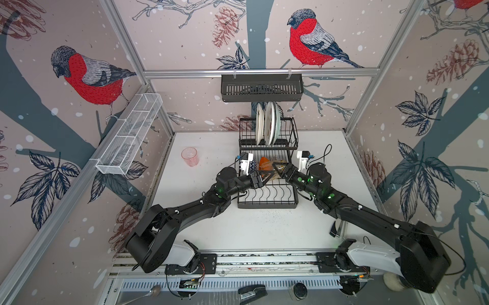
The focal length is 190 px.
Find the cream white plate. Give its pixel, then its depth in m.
(259, 116), 0.762 m
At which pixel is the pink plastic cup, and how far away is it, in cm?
(191, 154), 103.1 cm
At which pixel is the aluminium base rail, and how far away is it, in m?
(285, 268), 0.738 m
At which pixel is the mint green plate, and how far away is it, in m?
(274, 112), 0.767 m
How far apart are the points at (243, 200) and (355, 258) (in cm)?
49.0
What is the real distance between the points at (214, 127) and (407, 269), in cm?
111.0
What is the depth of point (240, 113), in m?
1.186
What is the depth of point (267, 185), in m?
0.955
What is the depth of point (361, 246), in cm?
62.5
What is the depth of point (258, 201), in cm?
90.3
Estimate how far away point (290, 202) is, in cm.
91.2
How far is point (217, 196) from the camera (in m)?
0.655
